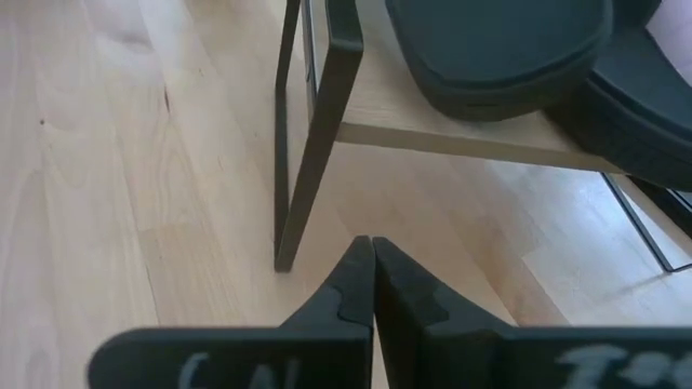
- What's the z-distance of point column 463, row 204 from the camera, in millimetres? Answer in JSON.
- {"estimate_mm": 333}
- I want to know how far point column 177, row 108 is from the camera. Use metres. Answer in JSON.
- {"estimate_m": 0.309}
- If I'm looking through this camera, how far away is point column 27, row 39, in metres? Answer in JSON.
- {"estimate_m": 0.309}
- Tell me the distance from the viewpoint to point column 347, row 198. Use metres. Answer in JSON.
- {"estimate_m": 0.302}
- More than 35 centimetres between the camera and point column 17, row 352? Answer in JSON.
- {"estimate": false}
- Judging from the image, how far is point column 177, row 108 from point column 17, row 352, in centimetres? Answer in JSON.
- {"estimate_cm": 20.3}
